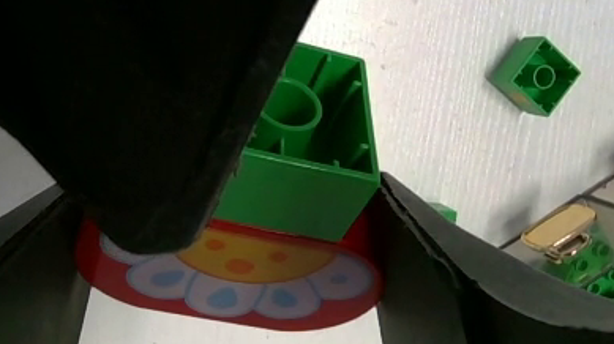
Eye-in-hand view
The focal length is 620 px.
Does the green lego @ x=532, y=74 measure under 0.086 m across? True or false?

True.

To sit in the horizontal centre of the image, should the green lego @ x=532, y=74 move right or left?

left

